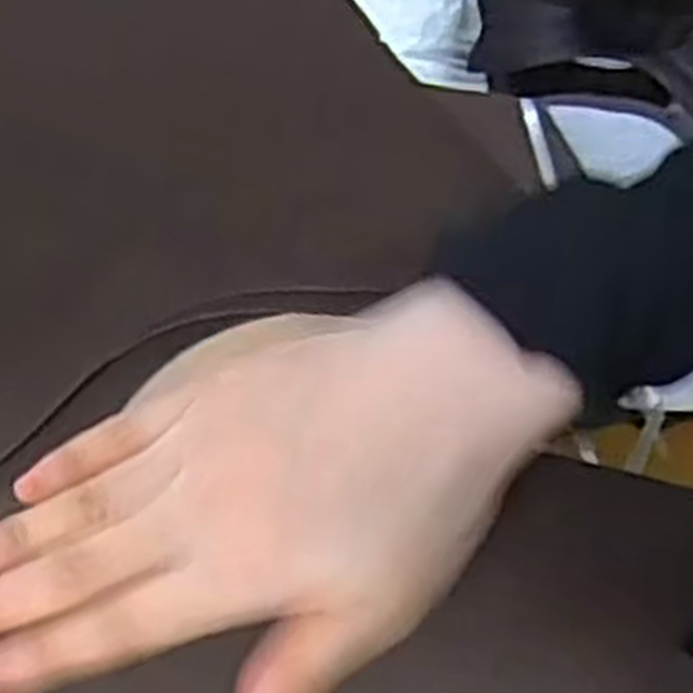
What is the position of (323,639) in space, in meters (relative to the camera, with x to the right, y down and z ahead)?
(-0.006, 0.080, 0.304)

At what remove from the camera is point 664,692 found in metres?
0.329

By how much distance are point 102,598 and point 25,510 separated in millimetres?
37

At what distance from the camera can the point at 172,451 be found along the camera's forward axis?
321 millimetres

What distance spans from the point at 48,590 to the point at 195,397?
2.75 inches

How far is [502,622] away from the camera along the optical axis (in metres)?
0.320

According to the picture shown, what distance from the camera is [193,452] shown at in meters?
0.319

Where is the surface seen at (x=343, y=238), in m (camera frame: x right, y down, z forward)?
(-0.002, -0.033, 0.363)

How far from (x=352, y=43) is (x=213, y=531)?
173 millimetres

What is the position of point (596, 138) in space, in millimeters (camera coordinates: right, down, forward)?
(180, -152, 892)

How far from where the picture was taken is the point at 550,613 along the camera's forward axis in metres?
0.324

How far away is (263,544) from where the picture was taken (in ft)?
1.007

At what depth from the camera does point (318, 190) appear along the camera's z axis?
36.7 centimetres

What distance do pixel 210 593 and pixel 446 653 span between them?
0.069 m

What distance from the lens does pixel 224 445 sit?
1.042 feet

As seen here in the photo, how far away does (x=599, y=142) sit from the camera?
2.935 feet

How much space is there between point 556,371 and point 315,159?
4.42 inches
